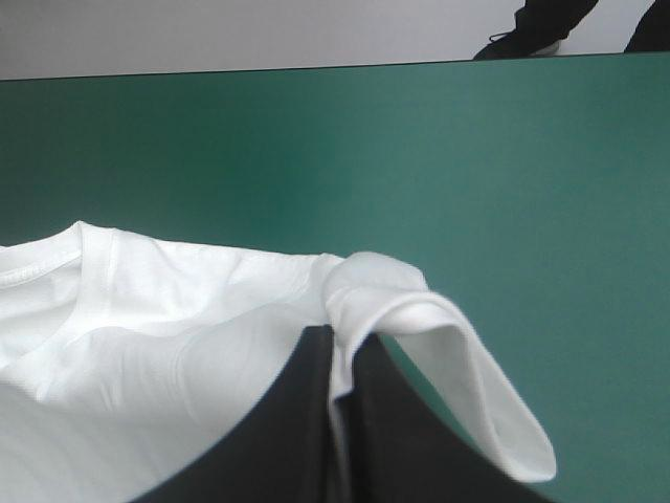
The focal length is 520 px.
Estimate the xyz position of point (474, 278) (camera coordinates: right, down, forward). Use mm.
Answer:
(121, 44, 447)

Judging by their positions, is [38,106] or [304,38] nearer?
[38,106]

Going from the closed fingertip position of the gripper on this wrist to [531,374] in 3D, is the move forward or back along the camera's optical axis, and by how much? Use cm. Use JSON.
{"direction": "forward", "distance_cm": 28.4}

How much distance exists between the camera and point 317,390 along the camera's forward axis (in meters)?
0.089

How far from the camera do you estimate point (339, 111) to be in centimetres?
54.8

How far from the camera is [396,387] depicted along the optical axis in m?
0.090

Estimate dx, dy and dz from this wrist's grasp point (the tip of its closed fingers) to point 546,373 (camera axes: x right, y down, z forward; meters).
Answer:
(0.164, 0.082, 0.283)

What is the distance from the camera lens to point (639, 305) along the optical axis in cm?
41.6

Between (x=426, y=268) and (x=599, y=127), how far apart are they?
0.214m

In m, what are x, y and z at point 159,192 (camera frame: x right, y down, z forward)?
(-0.182, -0.036, 0.541)

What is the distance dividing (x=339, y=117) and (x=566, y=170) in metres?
0.227

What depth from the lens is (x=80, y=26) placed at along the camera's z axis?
1.821 meters

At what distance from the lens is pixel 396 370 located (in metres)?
0.097

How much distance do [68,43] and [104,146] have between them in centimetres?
148.5

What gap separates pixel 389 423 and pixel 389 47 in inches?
61.56

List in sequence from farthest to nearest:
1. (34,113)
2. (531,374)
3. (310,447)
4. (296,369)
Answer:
1. (34,113)
2. (531,374)
3. (296,369)
4. (310,447)

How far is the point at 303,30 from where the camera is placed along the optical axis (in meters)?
1.620

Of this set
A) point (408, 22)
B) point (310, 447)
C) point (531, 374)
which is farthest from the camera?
point (408, 22)

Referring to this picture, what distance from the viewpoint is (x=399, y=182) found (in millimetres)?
499

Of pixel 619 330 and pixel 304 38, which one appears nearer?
pixel 619 330

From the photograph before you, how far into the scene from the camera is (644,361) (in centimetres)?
39.8

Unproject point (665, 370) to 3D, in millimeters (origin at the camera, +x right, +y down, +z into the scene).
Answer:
(250, 108, 393)

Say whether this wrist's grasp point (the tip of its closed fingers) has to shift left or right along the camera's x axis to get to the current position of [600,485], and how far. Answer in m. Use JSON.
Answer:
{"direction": "right", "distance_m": 0.187}

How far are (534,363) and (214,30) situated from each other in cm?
158.1

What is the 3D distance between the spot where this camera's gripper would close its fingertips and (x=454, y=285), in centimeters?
34.1

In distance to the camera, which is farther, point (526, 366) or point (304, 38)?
point (304, 38)

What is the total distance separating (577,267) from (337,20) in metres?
1.368
